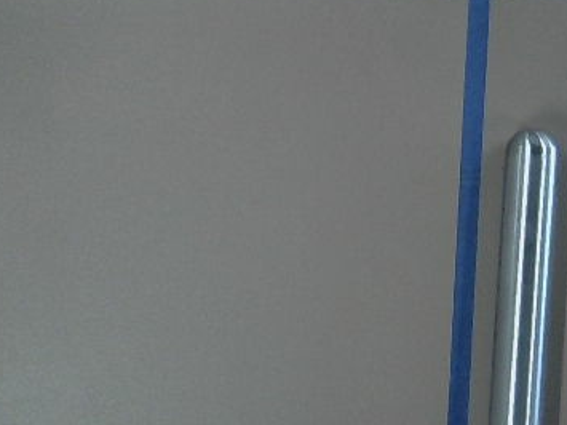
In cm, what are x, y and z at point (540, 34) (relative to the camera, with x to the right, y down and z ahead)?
(12.0, -8.4, 34.1)

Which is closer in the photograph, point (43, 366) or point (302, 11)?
point (302, 11)

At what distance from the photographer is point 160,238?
0.363 meters

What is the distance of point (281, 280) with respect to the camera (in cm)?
36.0

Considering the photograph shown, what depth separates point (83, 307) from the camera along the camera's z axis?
14.53 inches

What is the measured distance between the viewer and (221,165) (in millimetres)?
358

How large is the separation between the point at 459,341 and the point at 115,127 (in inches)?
7.65

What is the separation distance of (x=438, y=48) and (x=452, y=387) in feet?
0.533

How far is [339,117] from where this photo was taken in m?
0.352

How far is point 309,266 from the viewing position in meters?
0.358

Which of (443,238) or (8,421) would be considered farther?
(8,421)

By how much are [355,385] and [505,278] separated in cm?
8.9

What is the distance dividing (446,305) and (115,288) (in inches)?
6.31

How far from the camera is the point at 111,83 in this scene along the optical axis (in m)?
0.360

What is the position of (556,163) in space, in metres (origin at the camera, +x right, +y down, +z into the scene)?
(0.124, -0.022, 0.331)

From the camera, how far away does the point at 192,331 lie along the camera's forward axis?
36.5 centimetres

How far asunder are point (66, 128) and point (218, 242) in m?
0.090

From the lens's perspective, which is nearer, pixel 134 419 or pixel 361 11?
pixel 361 11

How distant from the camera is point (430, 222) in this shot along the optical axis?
35.1cm

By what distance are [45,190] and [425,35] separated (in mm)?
196

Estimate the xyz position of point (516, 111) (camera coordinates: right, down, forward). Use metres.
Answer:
(0.110, -0.048, 0.344)
